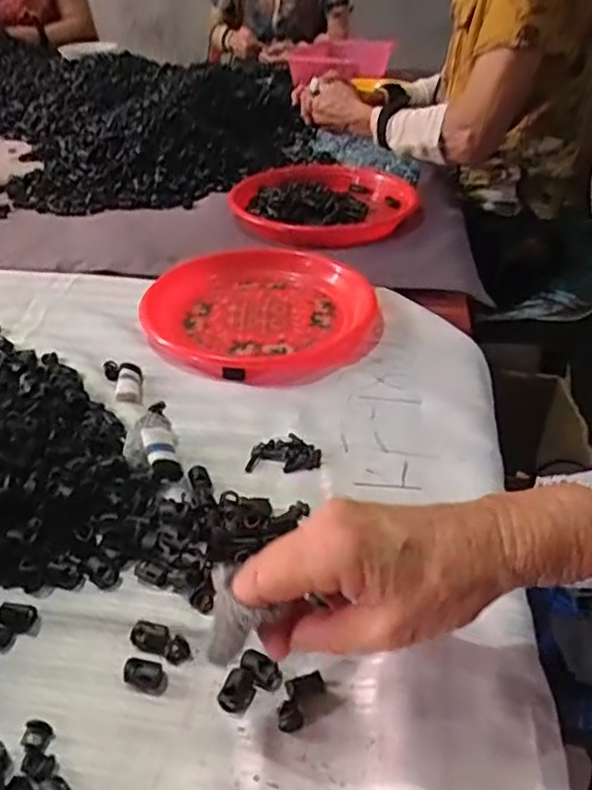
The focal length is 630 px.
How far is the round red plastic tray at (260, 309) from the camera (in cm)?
61.2
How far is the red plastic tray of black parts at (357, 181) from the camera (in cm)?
78.1
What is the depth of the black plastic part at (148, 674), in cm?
33.8
